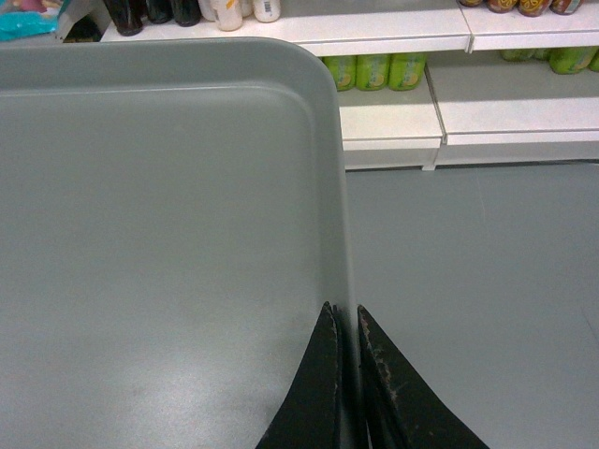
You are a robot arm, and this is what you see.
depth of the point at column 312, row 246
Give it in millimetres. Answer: 121 mm
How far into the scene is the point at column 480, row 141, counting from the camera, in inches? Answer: 41.3 in
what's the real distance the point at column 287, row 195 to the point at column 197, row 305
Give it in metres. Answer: 0.045 m
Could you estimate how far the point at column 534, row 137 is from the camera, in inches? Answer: 40.9 in
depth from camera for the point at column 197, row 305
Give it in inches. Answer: 4.4 in
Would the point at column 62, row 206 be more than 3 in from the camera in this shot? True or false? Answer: true
